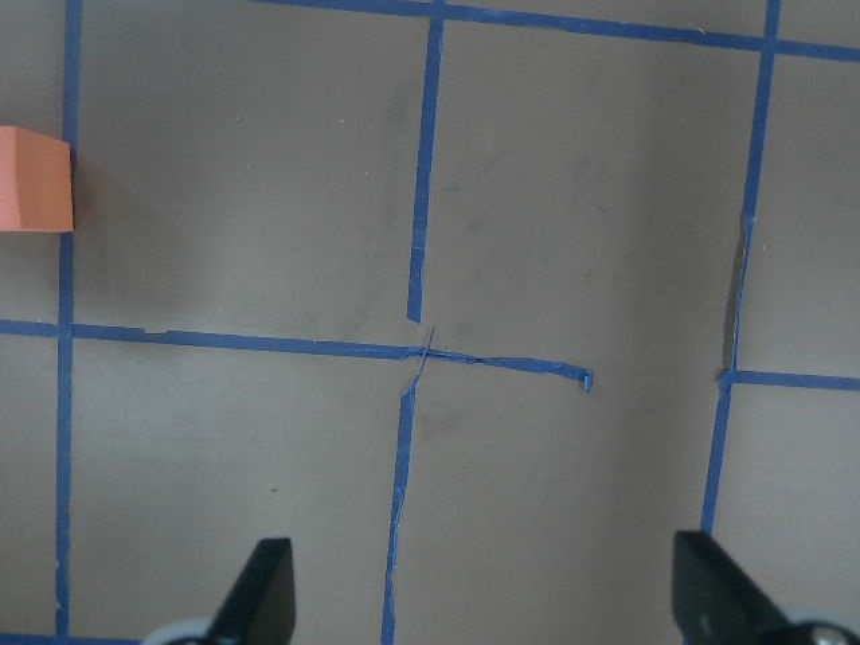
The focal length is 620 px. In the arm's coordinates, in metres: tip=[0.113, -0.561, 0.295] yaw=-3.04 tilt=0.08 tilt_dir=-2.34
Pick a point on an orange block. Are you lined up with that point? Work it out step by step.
Orange block: pixel (34, 160)
Spot straight below the gripper: (429, 382)
Offset right in the image ≈ -0.244 m
Offset up in the image ≈ 0.153 m
Image right, in the arm's axes = (cos(yaw), sin(yaw)) = (cos(-3.04), sin(-3.04)) = (-0.995, -0.101)
Image up, in the arm's axes = (-sin(yaw), cos(yaw)) = (0.101, -0.995)
Move = offset right · image right + offset up · image up = -0.244 · (-0.995, -0.101) + 0.153 · (0.101, -0.995) = (0.258, -0.128) m
New position = tip + move = (0.113, -0.561) + (0.258, -0.128) = (0.371, -0.689) m
Distance to move = √(0.258² + (-0.128)²) = 0.288 m
Lined up (within 0.02 m)? 0.288 ≥ 0.02, so no
